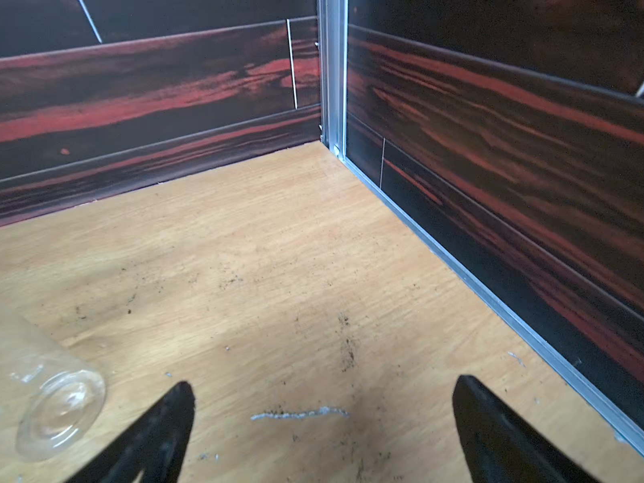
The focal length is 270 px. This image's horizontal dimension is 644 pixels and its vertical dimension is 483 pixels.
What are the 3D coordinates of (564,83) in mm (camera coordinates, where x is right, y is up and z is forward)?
(173, 106, 193)

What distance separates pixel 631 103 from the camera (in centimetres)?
16.7

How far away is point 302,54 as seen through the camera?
406 millimetres

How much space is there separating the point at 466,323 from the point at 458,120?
191 millimetres

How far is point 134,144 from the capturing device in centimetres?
37.3

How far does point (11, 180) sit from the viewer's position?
33.6cm

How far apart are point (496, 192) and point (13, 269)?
508 mm

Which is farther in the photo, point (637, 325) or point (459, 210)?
point (459, 210)

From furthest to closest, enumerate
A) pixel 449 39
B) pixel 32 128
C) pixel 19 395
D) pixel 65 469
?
pixel 32 128, pixel 449 39, pixel 19 395, pixel 65 469

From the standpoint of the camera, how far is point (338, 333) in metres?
0.22

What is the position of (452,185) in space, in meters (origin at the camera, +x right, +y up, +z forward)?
(0.151, 0.060, 0.314)

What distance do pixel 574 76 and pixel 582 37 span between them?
21mm

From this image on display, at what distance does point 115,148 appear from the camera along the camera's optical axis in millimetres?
365

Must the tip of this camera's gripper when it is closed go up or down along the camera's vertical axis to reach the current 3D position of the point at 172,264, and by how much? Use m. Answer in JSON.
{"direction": "up", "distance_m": 0.028}

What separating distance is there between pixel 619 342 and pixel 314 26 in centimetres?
47.5

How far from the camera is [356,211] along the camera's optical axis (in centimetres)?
33.6

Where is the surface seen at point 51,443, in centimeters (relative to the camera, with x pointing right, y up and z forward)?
(-16.8, -11.7, 16.7)

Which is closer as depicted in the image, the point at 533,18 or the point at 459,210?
the point at 533,18

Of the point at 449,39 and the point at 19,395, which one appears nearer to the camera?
the point at 19,395

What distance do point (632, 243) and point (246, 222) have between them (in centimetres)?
33.5

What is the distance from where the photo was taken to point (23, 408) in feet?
0.61

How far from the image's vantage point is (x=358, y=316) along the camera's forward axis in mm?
232

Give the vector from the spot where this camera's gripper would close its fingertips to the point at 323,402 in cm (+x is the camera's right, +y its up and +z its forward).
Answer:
(0.1, -5.3, 9.0)

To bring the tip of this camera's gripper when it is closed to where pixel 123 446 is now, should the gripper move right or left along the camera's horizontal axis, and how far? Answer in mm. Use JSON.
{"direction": "left", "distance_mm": 50}

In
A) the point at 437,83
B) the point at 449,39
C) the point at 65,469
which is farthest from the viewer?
the point at 437,83

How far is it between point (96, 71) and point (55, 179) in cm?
14.7

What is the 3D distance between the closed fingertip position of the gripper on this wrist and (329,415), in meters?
0.10
